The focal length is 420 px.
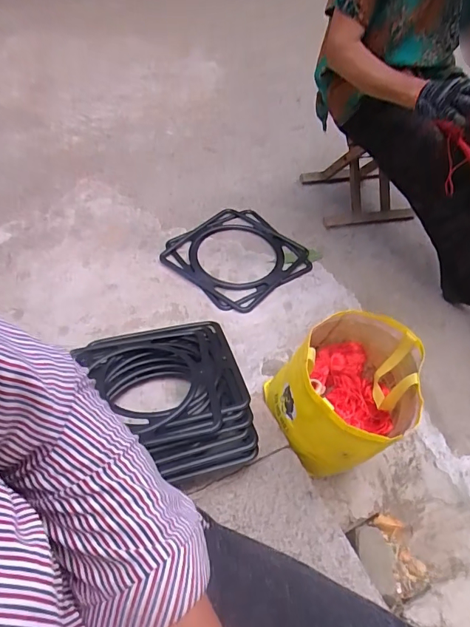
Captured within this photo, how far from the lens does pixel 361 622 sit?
1.178ft

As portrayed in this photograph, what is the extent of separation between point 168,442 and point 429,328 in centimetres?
76.1

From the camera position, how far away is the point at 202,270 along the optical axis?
3.973ft

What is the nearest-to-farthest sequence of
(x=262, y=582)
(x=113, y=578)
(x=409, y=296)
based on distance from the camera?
(x=113, y=578) → (x=262, y=582) → (x=409, y=296)

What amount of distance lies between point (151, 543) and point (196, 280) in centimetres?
95.1

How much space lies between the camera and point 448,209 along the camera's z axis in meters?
1.040

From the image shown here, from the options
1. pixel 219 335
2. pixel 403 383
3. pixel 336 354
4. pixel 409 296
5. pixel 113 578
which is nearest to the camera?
pixel 113 578

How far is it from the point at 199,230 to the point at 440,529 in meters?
0.987

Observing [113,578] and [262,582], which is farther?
[262,582]

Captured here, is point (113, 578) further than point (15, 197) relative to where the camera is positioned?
No

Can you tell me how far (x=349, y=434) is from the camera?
680mm

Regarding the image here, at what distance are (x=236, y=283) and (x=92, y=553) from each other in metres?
0.947

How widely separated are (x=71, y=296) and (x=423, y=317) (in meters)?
0.944

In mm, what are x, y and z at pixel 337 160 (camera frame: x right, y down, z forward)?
(323, -484, 1332)

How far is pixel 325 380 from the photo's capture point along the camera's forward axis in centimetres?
82.7

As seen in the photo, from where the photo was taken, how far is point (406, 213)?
1.326m

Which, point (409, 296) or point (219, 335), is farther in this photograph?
point (409, 296)

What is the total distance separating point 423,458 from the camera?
3.051ft

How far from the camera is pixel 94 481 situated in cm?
26.8

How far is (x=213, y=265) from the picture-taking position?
1206 mm

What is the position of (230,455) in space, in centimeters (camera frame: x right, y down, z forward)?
(-0.7, 25.0, 74.1)

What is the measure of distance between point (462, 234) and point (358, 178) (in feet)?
1.503

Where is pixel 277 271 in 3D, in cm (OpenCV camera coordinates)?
(12.0, -11.8, 119.1)
